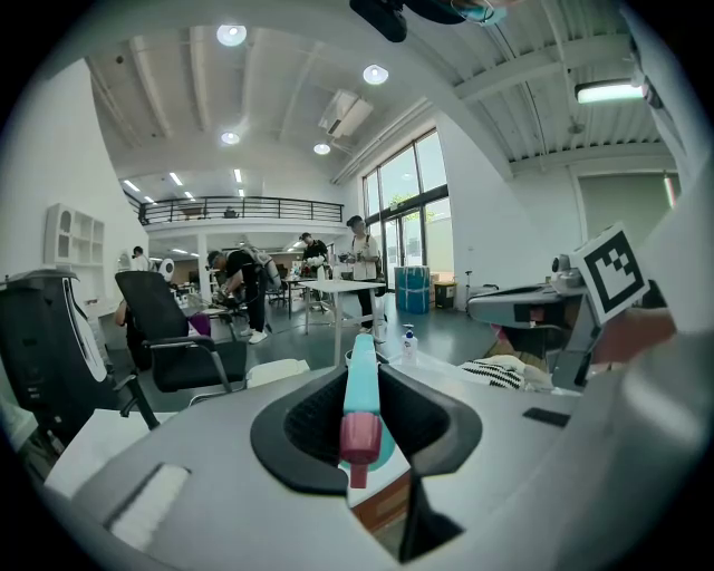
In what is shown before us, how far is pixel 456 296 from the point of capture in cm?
317.4

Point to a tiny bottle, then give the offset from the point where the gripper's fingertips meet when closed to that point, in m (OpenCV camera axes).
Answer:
(409, 339), offset (0.211, 0.191, 0.585)

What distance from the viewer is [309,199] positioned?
5.917 metres

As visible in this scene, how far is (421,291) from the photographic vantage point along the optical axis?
3.011m

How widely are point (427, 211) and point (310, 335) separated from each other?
388.8cm

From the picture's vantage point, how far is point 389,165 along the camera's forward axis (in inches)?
183.53

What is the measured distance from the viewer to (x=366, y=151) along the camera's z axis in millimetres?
4374

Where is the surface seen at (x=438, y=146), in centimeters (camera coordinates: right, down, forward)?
(194.7, -336.3, 323.9)

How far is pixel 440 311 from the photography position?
306.7cm

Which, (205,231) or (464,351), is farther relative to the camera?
(205,231)

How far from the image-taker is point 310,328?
2497mm

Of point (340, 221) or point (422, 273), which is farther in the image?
point (340, 221)

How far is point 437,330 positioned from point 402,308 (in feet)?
3.568

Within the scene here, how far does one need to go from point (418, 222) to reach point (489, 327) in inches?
120.96

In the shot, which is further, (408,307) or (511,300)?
(408,307)

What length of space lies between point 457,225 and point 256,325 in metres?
3.890

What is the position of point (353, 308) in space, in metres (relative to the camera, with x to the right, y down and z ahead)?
(-0.138, 0.540, 3.610)

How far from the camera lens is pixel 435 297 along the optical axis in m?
3.355
